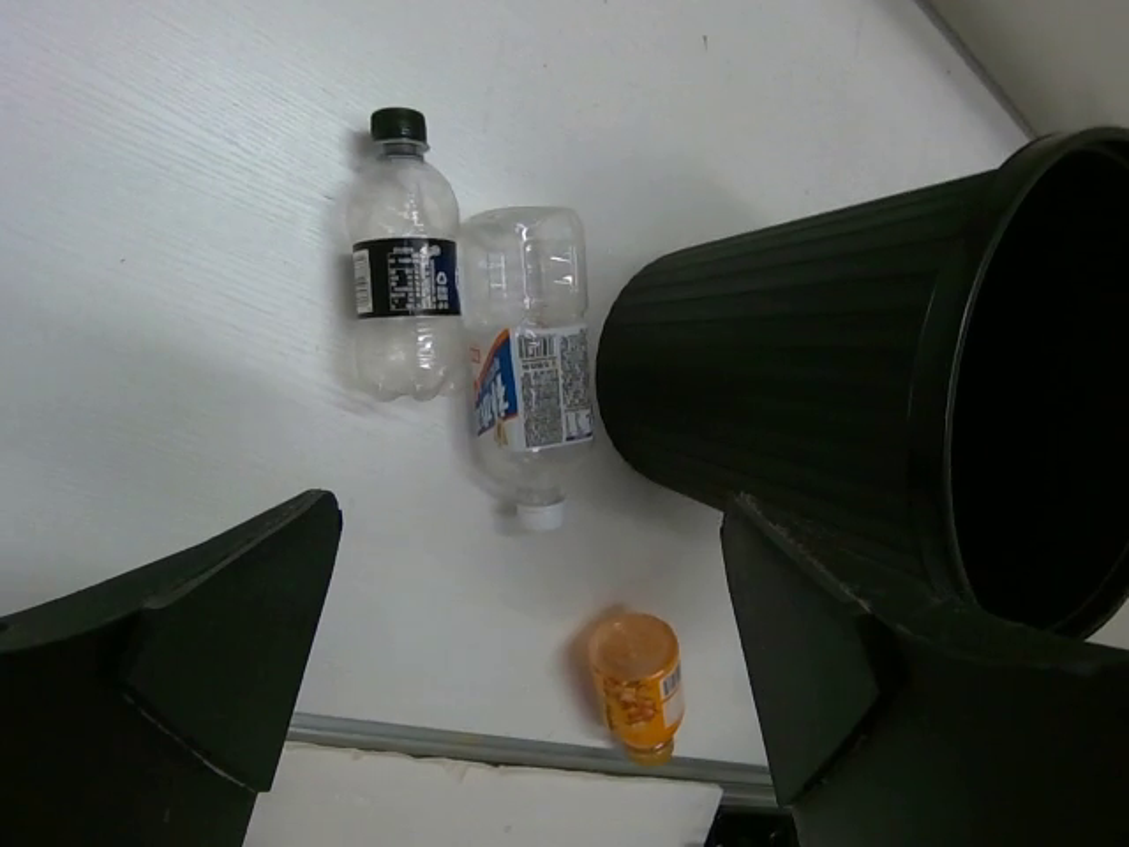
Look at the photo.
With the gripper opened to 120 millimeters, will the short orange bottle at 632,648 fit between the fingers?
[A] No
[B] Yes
[B]
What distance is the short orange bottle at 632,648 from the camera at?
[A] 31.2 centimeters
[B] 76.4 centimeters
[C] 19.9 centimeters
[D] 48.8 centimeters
[D]
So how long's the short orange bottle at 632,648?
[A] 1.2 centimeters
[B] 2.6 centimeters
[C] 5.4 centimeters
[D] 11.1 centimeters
[D]
